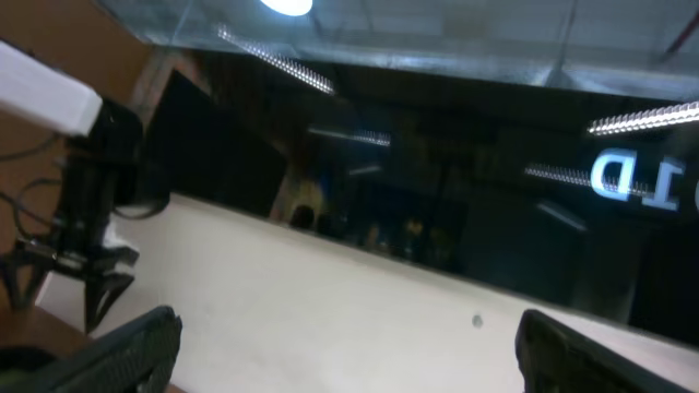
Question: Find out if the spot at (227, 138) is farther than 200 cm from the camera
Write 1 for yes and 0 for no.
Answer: 0

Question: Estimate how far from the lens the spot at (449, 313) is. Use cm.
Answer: 62.6 cm.

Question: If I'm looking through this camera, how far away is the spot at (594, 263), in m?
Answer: 0.603 m.

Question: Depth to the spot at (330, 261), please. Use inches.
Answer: 28.3 in.

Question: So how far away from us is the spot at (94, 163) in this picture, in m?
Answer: 0.416 m.

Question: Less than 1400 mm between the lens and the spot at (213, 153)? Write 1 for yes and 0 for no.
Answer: 1

